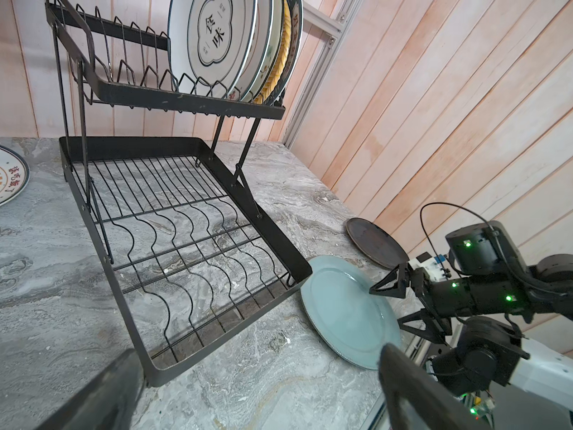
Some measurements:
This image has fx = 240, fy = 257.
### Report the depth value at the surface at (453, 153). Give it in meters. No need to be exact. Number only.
0.70

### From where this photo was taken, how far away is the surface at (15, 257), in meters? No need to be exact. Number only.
0.28

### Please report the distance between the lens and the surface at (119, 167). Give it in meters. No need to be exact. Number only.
0.47

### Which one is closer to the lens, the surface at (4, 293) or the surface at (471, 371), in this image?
surface at (4, 293)

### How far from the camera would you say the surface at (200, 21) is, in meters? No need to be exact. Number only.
0.36

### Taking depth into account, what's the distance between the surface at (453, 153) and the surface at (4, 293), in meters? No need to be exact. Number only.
0.93

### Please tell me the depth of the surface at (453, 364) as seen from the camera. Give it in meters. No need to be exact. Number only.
0.45

